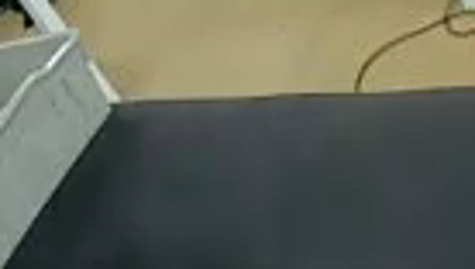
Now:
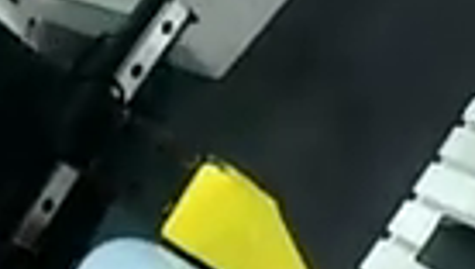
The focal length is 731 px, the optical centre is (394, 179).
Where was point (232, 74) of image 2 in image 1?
out of view
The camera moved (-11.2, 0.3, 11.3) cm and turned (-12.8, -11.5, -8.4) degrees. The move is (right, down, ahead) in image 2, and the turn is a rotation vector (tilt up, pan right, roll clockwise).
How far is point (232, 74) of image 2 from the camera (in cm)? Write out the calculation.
Match in image 1: out of view, so can't triangulate
Estimated depth ≈ 43.1 cm
